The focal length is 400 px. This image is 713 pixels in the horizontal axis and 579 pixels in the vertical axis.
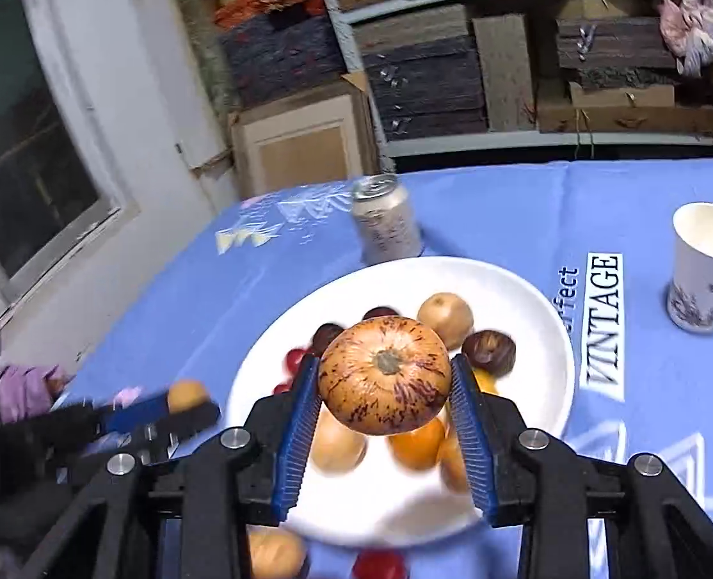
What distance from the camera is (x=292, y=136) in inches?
54.78

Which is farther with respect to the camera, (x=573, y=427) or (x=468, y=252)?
(x=468, y=252)

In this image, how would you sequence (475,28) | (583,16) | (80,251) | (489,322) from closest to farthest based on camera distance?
(489,322), (583,16), (475,28), (80,251)

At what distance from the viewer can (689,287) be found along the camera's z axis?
20.8 centimetres

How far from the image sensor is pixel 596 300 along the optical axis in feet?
0.959

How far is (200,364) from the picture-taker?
0.400 metres

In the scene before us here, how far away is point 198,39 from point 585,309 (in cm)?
173.2

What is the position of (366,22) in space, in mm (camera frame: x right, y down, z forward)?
(18, -906, 1121)

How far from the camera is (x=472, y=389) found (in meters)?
0.098

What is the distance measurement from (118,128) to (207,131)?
412 millimetres

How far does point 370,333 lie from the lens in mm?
120

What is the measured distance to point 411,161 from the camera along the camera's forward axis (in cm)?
141.6

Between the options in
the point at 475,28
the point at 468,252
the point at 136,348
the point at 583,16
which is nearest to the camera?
the point at 468,252

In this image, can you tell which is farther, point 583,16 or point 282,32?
point 282,32

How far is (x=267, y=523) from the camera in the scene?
6.6cm

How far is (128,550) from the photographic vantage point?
0.157 ft

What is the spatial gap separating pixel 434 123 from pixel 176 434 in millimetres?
1322

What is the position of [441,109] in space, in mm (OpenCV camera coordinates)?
(283, -612, 1223)

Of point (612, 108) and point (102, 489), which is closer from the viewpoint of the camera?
point (102, 489)

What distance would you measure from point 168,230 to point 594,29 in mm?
1651

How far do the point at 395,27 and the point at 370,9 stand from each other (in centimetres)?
10.7

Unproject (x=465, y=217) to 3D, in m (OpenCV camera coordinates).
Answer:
(0.128, -0.085, 0.446)

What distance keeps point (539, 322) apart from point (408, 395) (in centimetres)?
19.7
